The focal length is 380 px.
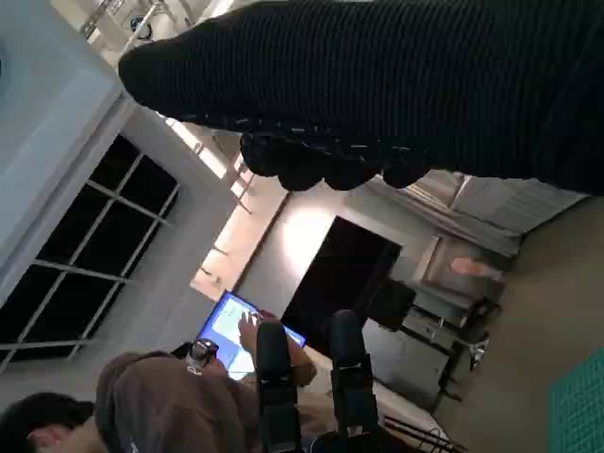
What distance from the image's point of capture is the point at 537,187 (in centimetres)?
286.4

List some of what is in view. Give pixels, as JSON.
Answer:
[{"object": "person", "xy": [152, 407]}, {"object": "blue screen", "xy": [231, 326]}, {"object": "glove", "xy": [396, 85]}]
